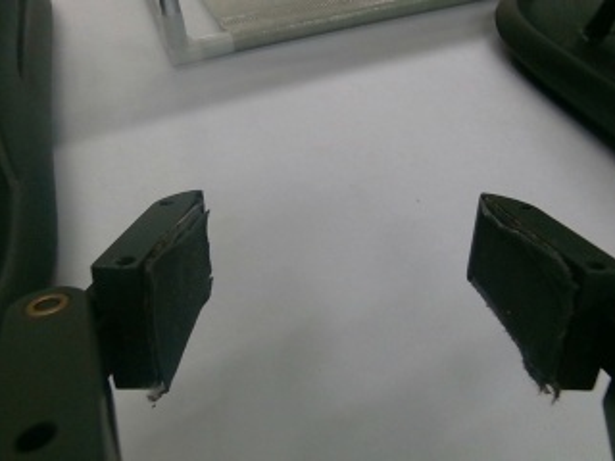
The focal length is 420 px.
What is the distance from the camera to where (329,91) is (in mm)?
216

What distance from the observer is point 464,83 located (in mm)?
224

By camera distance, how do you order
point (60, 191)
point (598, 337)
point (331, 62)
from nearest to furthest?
point (598, 337) < point (60, 191) < point (331, 62)

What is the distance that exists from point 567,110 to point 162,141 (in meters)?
0.204

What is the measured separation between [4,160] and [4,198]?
13 mm

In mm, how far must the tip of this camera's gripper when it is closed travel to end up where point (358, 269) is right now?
42

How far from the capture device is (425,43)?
0.247 metres

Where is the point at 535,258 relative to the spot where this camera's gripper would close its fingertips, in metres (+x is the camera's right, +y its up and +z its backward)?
(0.032, 0.001, 0.033)

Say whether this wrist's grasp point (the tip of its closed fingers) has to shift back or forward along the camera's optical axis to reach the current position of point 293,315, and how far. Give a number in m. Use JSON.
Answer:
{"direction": "forward", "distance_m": 0.030}

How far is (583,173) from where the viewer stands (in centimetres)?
18.6

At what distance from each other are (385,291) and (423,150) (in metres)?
0.077

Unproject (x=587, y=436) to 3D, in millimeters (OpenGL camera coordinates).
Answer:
(83, -61, -121)

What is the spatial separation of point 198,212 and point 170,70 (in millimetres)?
162

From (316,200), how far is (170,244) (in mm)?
98

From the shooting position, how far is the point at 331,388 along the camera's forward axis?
12.9 cm

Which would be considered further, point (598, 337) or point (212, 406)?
point (212, 406)

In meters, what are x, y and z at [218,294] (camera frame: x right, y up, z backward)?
(-0.031, -0.023, -0.147)

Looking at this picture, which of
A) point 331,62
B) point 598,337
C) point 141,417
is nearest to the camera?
point 598,337

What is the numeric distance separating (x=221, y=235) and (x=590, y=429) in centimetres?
13.7

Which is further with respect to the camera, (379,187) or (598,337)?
(379,187)

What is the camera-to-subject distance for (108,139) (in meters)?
0.192

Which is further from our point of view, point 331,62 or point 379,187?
point 331,62

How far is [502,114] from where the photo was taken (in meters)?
0.210

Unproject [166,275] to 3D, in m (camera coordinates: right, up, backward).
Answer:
(-0.027, -0.008, -0.078)

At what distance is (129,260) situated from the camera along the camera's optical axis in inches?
2.92

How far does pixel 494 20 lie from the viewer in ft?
0.875

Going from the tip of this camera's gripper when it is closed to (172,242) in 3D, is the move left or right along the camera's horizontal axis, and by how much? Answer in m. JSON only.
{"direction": "left", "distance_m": 0.038}
